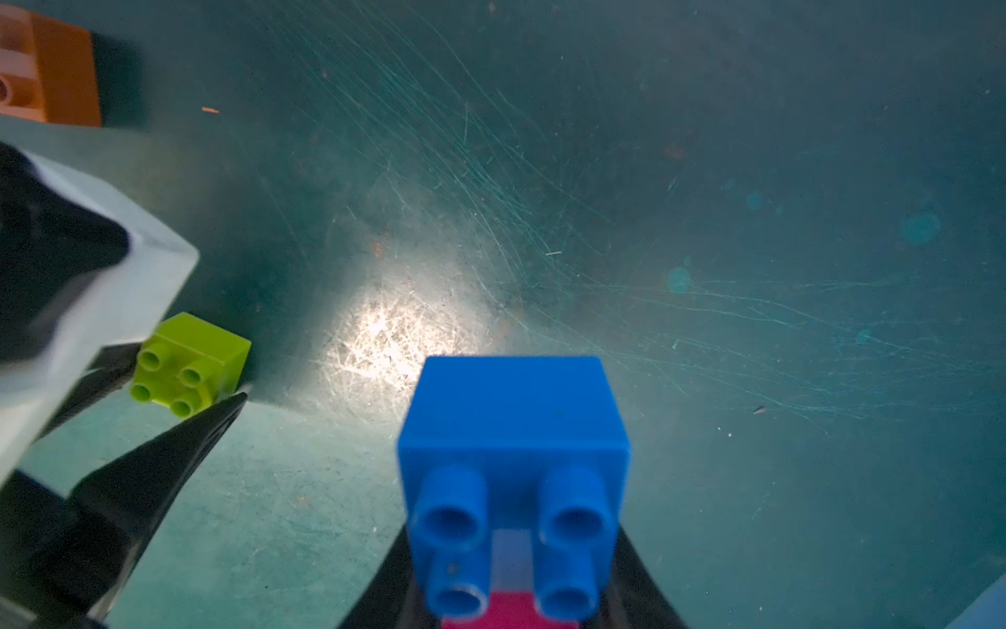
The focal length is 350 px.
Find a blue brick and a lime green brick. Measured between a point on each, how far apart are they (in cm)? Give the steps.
Blue brick: pixel (543, 400), depth ≈ 7.0 cm
Lime green brick: pixel (190, 361), depth ≈ 15.0 cm
Difference in the image plane ≈ 14.1 cm
Depth difference = 15.0 − 7.0 = 8.0 cm
Distance = √(difference in the image plane² + depth difference²) = √(14.1² + 8.0²) = 16.2 cm
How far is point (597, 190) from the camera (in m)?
0.16
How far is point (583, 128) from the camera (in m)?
0.15
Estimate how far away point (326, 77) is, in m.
0.14
